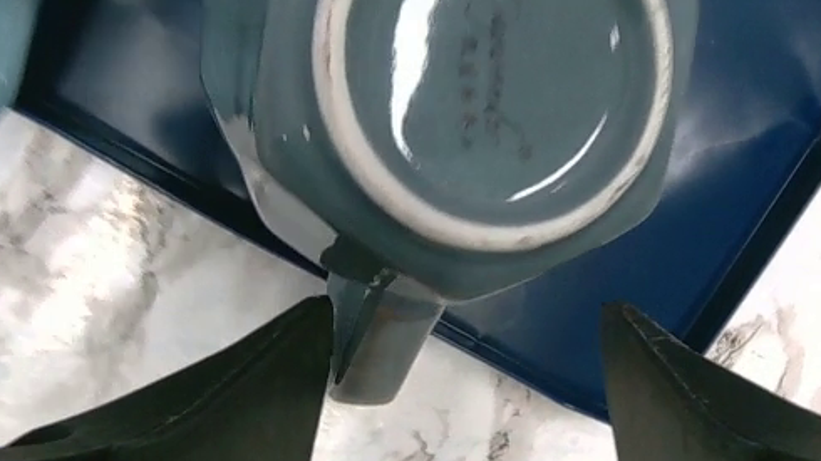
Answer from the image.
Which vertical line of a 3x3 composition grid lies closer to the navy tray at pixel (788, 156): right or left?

right

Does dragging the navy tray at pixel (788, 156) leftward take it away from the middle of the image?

no

